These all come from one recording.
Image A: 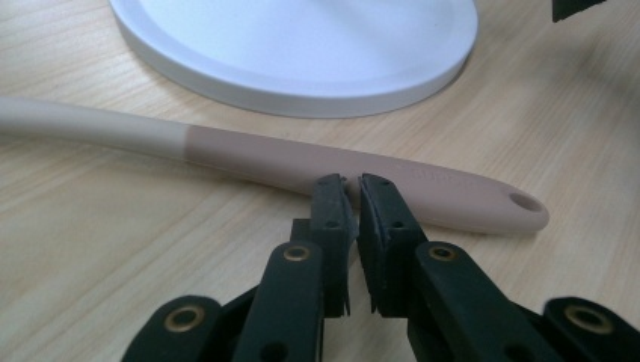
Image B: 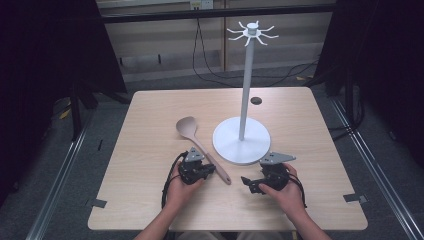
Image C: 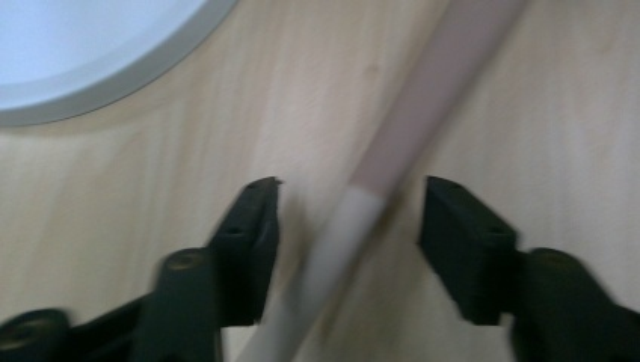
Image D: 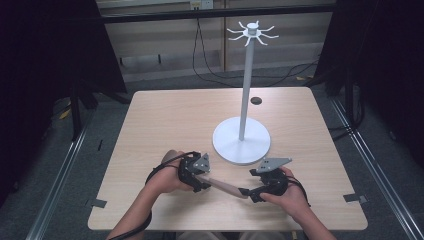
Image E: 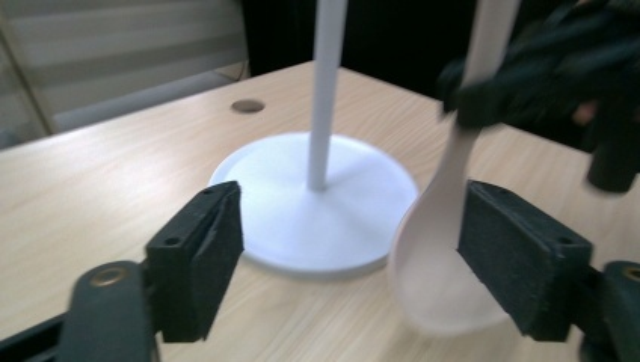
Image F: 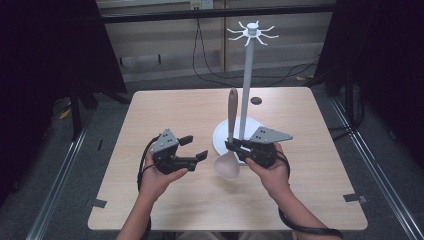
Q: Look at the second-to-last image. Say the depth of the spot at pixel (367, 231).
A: It's about 278 millimeters away.
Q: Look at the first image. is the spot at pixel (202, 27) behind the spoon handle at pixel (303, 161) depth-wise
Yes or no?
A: yes
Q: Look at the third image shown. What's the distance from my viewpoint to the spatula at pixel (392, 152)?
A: Looks like 93 millimeters.
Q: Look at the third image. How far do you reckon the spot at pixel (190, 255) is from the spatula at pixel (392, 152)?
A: The distance is about 59 millimeters.
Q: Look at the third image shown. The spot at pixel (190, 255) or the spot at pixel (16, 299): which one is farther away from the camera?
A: The spot at pixel (16, 299) is the more distant one.
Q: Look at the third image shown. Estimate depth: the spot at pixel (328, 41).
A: It's about 127 millimeters away.
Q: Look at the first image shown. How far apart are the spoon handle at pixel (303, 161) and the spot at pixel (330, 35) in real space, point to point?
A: Around 92 millimeters, point to point.
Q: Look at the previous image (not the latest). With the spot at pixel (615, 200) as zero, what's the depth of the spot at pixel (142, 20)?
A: Roughly 951 millimeters.
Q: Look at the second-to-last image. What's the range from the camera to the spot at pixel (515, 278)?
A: It's about 75 millimeters away.
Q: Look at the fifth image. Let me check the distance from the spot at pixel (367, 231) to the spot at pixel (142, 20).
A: Straight line: 1448 millimeters.
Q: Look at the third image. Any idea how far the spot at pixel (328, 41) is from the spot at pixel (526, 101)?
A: The distance is about 75 millimeters.
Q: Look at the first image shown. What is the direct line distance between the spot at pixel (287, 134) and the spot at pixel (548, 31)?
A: 198 millimeters
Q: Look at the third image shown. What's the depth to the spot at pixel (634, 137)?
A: Its depth is about 108 millimeters.
